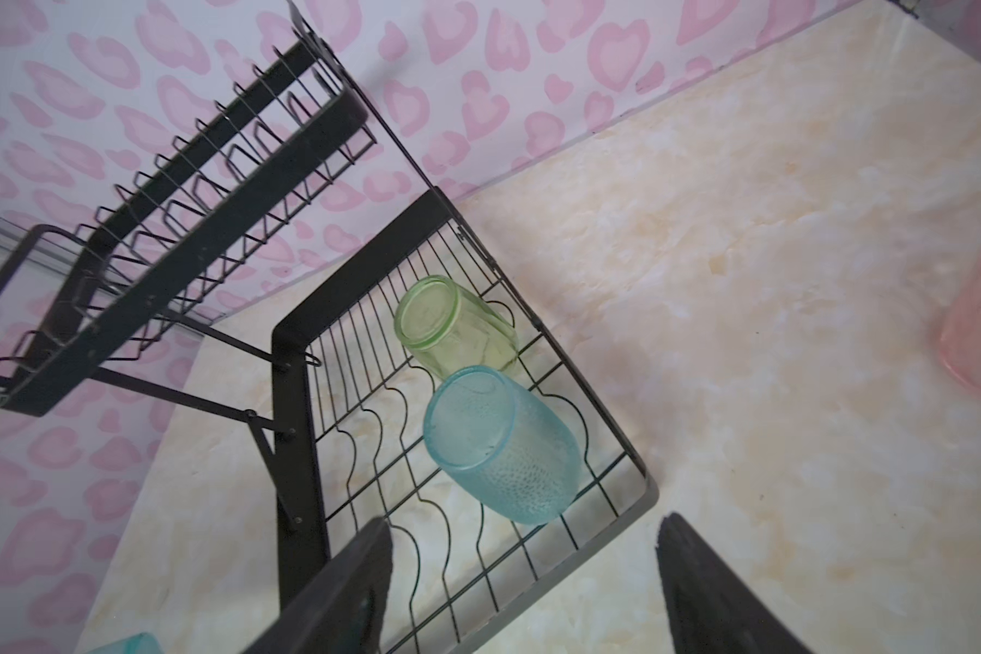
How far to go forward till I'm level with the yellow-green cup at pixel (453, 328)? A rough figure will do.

Around 0.19 meters to go.

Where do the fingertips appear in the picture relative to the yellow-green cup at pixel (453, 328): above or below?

In the picture, the fingertips are below the yellow-green cup at pixel (453, 328).

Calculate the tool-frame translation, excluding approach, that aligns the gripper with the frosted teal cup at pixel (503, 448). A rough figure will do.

Shift 0.01 meters left and 0.05 meters down.

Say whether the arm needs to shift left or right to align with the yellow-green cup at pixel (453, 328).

The yellow-green cup at pixel (453, 328)? left.

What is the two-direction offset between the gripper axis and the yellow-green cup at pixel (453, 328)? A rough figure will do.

It's 0.05 meters left and 0.04 meters down.

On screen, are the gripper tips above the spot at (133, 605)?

Yes.

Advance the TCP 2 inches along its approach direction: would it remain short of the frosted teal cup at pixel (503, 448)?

Yes.

